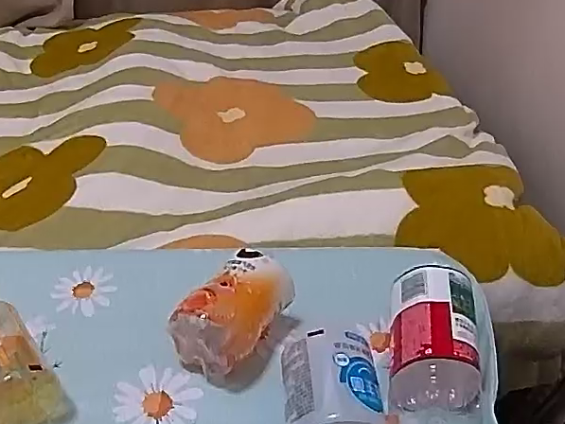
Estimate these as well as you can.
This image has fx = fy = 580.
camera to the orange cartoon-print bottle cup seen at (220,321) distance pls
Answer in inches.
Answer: Roughly 15.1 in.
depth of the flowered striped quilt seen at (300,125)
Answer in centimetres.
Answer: 99.8 cm from the camera.
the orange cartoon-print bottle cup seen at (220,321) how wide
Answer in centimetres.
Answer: Roughly 5.4 cm.
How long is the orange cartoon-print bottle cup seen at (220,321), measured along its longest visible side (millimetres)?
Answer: 98 mm, roughly.
